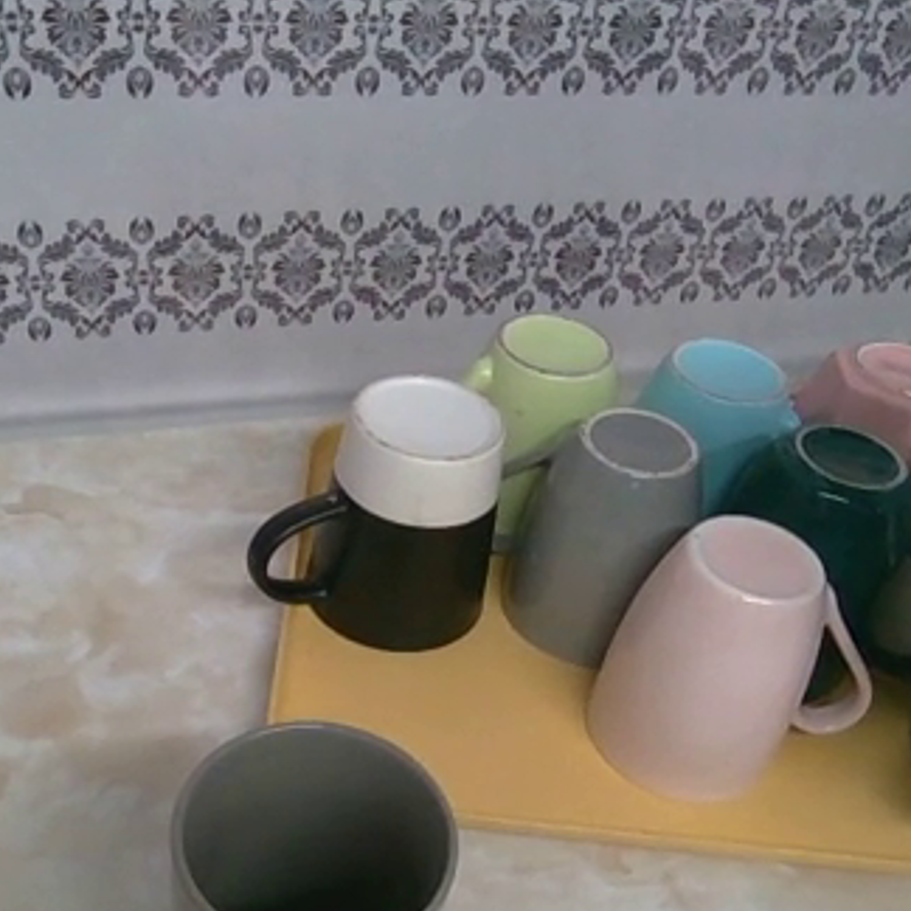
Prompt: How wide is the pale pink mug near 715,662 where the fingers would close on it in millimetres? Number only.
Response: 114

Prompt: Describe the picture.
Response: Several colourful mugs sit upside down on a yellow board on a marbled counter, with a grey open-topped cup in front and a patterned wall behind.

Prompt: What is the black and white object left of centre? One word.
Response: Mug

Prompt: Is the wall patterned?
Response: Yes, it has ornate bands.

